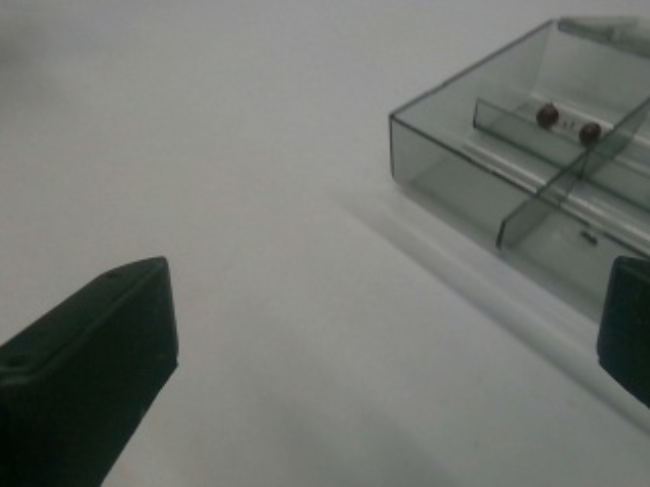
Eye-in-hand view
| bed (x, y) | no bed in view |
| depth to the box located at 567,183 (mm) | 186 |
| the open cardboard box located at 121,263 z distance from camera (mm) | no open cardboard box in view |
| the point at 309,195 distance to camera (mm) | 222 |
